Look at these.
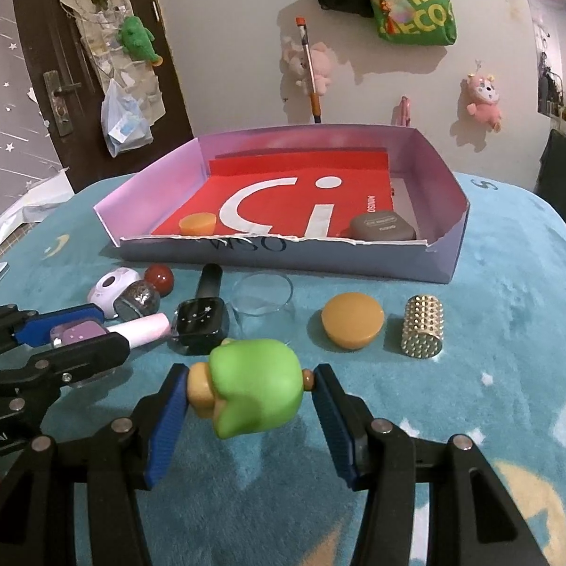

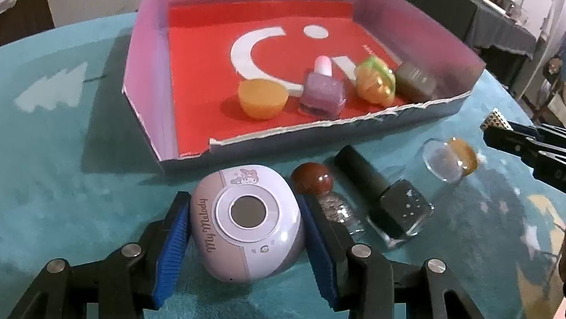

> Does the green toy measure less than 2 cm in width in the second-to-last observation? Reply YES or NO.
NO
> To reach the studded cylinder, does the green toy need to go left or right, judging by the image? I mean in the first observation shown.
right
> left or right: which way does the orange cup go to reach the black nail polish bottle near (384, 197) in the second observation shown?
right
